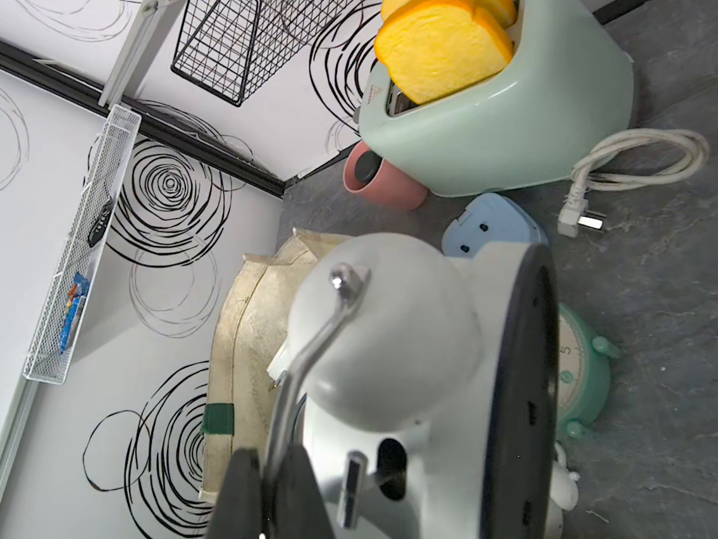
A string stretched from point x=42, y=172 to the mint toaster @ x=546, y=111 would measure 30.2 inches.
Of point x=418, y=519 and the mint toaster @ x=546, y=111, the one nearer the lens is point x=418, y=519.
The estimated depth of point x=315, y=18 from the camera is 22.0 inches.
